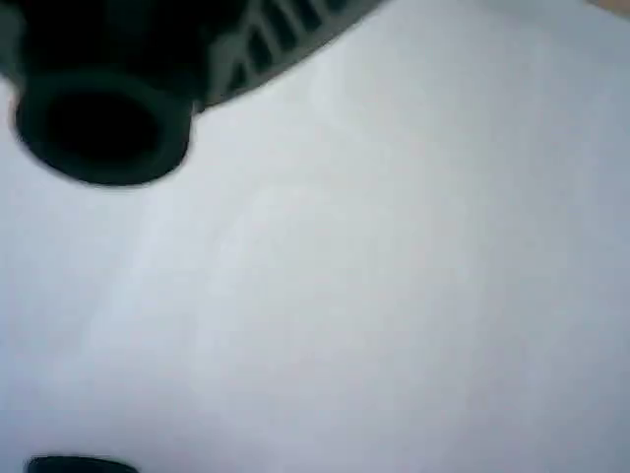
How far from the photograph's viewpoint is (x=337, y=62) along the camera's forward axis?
0.19 m

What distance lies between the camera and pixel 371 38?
185 millimetres

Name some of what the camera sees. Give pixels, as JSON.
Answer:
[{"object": "black sleeve", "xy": [99, 129]}]

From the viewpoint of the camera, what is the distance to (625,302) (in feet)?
0.74
